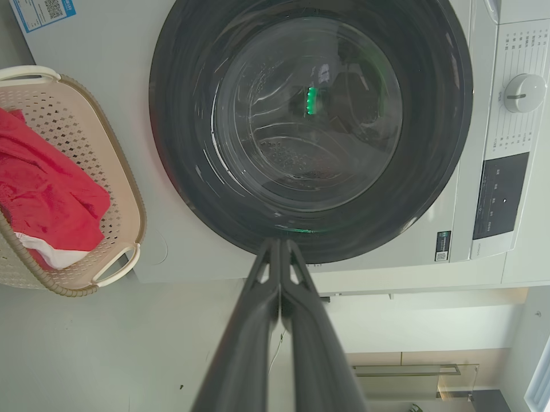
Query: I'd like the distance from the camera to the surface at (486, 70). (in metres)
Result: 0.381 metres
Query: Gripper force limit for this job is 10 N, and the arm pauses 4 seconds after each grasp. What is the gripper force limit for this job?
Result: 10 N
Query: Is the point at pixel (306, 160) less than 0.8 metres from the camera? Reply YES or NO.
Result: YES
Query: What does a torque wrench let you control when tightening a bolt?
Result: How much turning force is applied
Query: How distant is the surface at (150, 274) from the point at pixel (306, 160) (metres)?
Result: 0.404 metres
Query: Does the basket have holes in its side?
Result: Yes, many small holes
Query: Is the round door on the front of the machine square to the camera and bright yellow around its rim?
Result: No, its rim is dark grey or black
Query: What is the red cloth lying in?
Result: A beige laundry basket
